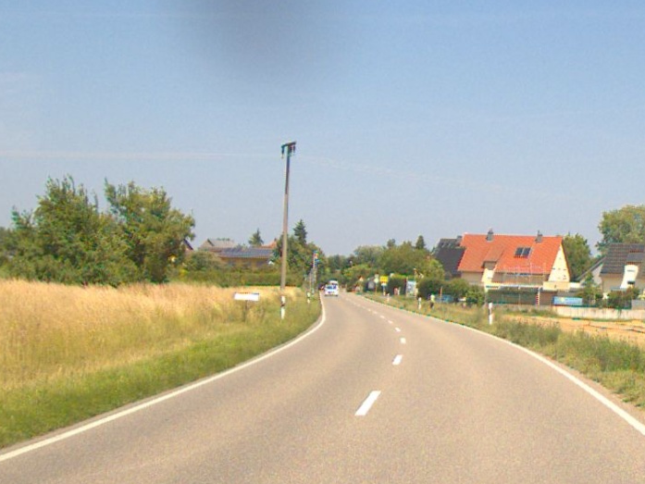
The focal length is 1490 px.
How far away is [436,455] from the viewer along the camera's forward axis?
13723mm

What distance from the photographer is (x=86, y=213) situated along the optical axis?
69780 millimetres

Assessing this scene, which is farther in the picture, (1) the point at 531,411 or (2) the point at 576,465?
(1) the point at 531,411

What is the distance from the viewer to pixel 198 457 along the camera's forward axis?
45.6 feet

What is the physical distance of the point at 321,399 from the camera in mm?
21006

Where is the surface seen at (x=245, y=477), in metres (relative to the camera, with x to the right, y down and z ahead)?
(-0.62, 1.84, 12.44)

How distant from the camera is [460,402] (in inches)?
787

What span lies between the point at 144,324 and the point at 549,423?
85.1 ft

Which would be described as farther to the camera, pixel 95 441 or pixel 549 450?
pixel 95 441

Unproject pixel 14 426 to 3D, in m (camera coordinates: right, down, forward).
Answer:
(-3.10, 1.79, 15.72)

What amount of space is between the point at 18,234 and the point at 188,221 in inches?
414

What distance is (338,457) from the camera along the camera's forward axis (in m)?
13.7

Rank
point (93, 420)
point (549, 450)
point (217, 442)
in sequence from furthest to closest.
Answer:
point (93, 420) > point (217, 442) > point (549, 450)

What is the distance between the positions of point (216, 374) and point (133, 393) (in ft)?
20.4

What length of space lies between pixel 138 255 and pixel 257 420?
2415 inches

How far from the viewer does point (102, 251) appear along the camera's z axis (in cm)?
6948

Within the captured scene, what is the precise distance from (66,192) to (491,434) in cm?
5637

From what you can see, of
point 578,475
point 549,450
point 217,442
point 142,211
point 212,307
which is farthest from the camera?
point 142,211

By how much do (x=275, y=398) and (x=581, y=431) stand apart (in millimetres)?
6127

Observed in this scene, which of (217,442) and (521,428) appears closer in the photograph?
(217,442)

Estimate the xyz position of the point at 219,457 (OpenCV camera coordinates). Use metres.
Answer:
(-0.92, 1.88, 13.83)

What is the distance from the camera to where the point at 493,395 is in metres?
21.5

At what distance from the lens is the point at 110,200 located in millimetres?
79412
